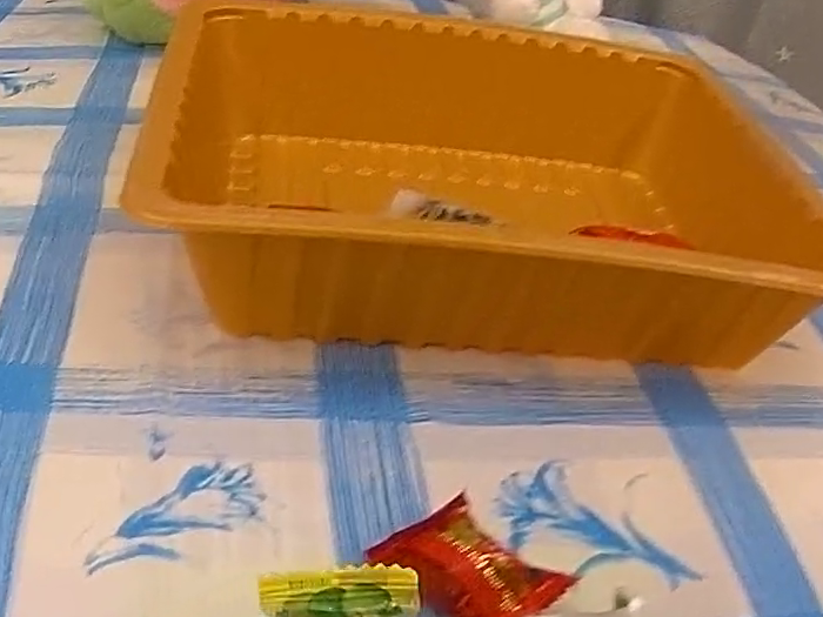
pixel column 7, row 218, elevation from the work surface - 0.0 inches
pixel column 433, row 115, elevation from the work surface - 0.9 inches
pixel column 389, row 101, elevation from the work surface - 1.1 inches
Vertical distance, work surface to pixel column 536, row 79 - 1.9 inches
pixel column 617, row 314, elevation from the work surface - 1.1 inches
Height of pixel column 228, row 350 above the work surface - 0.0 inches
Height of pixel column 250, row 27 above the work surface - 2.3 inches
